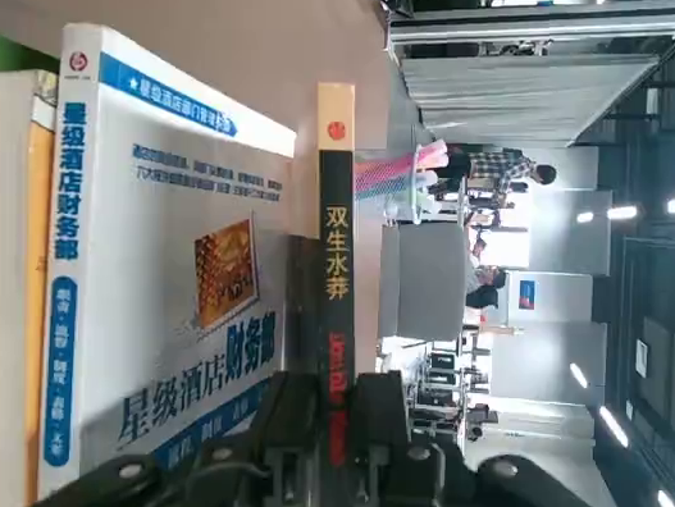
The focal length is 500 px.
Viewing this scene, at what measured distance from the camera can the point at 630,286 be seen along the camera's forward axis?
5.477 m

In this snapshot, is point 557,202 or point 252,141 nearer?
point 252,141

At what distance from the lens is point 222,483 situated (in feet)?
0.311

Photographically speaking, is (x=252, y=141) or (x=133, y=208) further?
(x=252, y=141)

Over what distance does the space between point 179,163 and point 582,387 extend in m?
6.674

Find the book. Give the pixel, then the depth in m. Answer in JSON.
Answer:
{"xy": [336, 298], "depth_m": 0.130}

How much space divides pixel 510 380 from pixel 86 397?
259.58 inches

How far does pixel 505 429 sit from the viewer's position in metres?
6.221

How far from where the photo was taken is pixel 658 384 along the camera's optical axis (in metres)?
5.055

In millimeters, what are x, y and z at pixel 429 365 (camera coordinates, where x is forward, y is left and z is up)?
(6537, -1225, -1483)

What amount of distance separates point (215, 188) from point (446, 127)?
626.6cm

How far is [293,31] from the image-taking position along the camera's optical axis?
16.79 inches

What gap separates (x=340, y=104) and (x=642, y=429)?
20.925ft

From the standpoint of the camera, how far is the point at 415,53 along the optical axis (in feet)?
15.569

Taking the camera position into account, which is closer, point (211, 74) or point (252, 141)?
point (252, 141)

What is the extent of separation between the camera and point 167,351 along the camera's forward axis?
0.203m

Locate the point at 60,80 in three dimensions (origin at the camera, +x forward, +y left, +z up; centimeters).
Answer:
(15.6, 8.5, 5.4)

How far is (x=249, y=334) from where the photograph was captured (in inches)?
10.72
